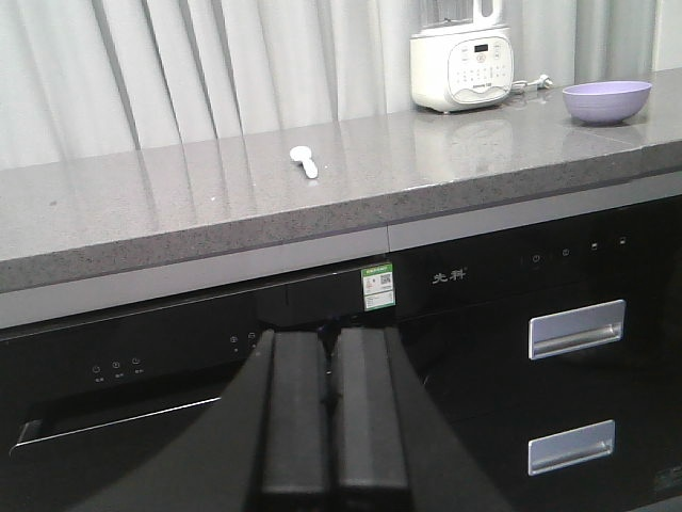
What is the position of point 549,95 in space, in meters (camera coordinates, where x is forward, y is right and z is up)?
(1.218, 0.508, 0.318)

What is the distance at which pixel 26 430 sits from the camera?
26.79 inches

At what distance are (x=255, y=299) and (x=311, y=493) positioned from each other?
25.05 inches

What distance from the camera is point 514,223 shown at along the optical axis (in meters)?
0.75

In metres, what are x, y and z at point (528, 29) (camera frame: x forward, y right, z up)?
(1.312, 0.494, 0.505)

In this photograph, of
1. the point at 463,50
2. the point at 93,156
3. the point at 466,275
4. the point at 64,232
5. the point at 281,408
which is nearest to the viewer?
the point at 281,408

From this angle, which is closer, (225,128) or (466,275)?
(466,275)

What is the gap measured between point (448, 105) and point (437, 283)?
0.53 m

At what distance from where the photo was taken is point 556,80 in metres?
1.35

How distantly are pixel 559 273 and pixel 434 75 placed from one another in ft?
1.76

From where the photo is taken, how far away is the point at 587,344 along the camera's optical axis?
85.0cm

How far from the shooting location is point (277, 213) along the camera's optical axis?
670mm

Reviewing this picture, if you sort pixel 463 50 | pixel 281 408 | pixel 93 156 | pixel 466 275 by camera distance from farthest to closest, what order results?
pixel 93 156
pixel 463 50
pixel 466 275
pixel 281 408

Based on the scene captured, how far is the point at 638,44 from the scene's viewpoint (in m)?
1.37

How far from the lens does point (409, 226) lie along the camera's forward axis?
71.7 centimetres

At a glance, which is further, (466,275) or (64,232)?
(466,275)

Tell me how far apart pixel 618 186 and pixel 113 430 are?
2.520 ft

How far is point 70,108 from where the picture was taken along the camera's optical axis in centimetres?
117.9

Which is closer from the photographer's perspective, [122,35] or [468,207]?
[468,207]

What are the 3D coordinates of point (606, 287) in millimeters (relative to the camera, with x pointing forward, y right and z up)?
(820, 430, -83)

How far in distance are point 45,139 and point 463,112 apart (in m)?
0.93

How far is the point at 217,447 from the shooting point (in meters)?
0.08

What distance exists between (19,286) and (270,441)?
66.4 centimetres
